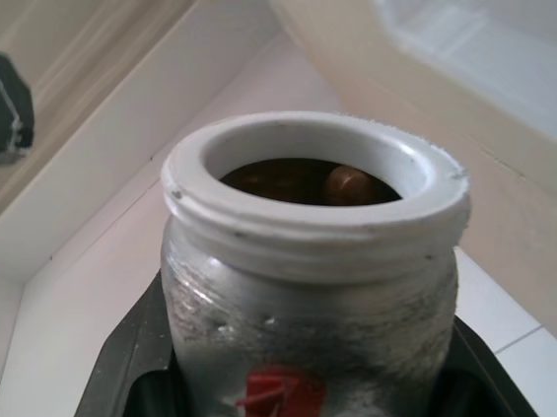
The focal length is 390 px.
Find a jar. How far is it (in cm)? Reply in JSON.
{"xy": [332, 295], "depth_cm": 5.2}
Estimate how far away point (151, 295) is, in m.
0.074
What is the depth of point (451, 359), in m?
0.063
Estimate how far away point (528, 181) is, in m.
0.229
